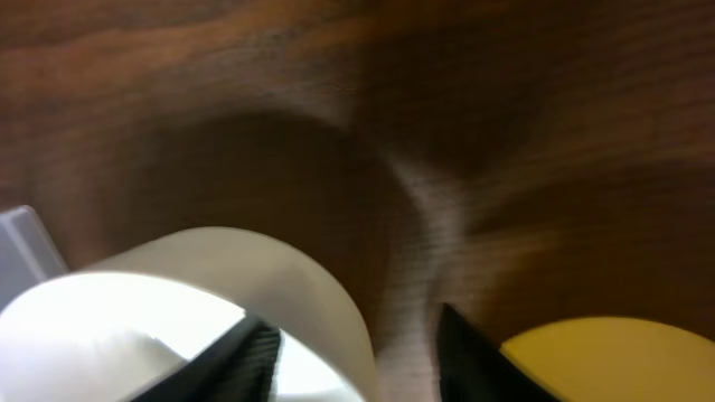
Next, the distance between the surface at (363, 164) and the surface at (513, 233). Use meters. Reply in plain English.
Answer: Straight-line distance, the surface at (363, 164) to the surface at (513, 233): 0.053 meters.
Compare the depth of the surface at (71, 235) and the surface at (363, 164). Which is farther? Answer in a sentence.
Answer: Comparing the surface at (363, 164) and the surface at (71, 235), the more distant object is the surface at (71, 235).
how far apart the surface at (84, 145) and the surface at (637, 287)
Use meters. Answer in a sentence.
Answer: Going straight from the surface at (84, 145) to the surface at (637, 287) covers 0.192 meters.
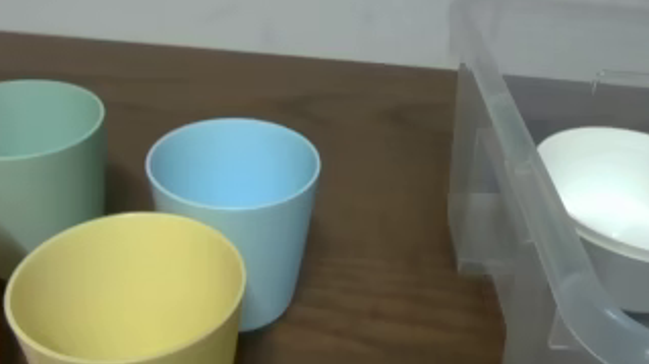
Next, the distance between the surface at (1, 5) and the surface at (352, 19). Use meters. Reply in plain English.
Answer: Straight-line distance, the surface at (1, 5) to the surface at (352, 19): 0.315 meters.
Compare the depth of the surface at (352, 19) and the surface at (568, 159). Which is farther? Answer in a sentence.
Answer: Comparing the surface at (568, 159) and the surface at (352, 19), the more distant object is the surface at (352, 19).
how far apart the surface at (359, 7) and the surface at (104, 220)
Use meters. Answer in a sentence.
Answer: Going straight from the surface at (359, 7) to the surface at (104, 220) covers 0.383 meters.
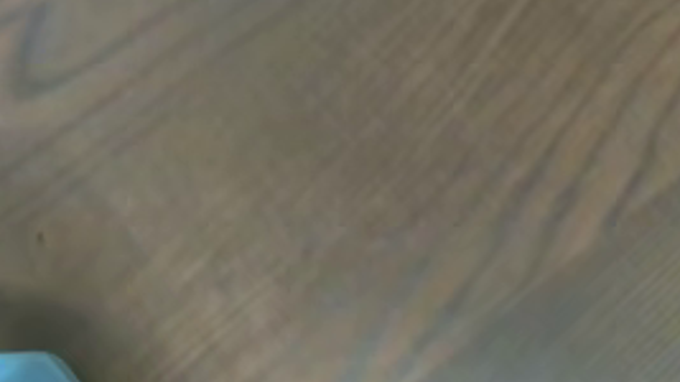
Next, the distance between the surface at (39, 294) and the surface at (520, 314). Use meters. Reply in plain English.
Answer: Straight-line distance, the surface at (39, 294) to the surface at (520, 314): 0.263 meters.
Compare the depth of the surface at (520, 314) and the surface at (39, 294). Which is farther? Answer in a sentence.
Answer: Comparing the surface at (39, 294) and the surface at (520, 314), the more distant object is the surface at (39, 294).
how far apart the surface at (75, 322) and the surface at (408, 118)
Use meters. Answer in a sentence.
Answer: Going straight from the surface at (75, 322) to the surface at (408, 118) covers 0.213 meters.
